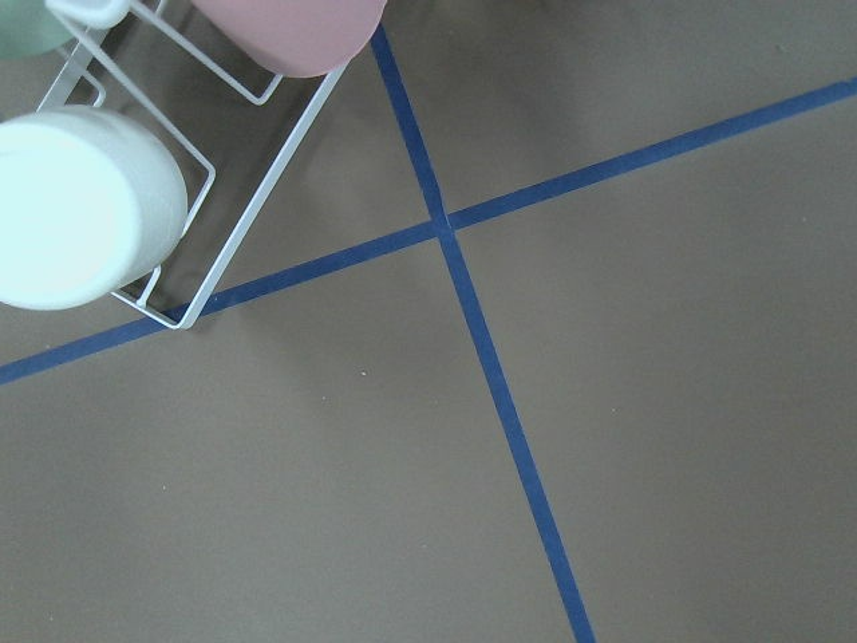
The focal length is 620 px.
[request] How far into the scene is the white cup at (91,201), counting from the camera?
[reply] 0.189 m, roughly.
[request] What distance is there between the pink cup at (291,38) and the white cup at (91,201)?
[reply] 0.116 m or so.
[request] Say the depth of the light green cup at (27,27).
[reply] It's 0.253 m away.
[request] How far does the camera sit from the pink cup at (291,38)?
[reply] The camera is 0.258 m from the pink cup at (291,38).
